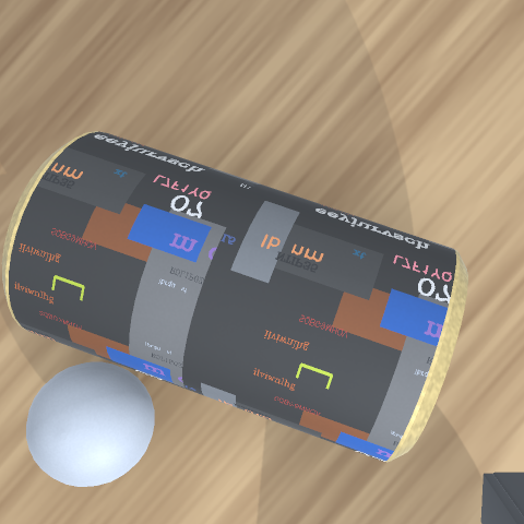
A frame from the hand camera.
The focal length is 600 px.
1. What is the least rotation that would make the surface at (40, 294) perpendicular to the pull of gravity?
32°
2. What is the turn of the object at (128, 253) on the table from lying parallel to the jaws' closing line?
19°
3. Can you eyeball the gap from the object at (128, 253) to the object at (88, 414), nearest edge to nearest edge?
0.6 cm
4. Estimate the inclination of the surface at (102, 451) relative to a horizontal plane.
36°
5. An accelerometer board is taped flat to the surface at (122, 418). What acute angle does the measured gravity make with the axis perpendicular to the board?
51°
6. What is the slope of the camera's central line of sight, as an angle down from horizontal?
81°
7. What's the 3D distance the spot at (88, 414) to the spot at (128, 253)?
5.8 cm
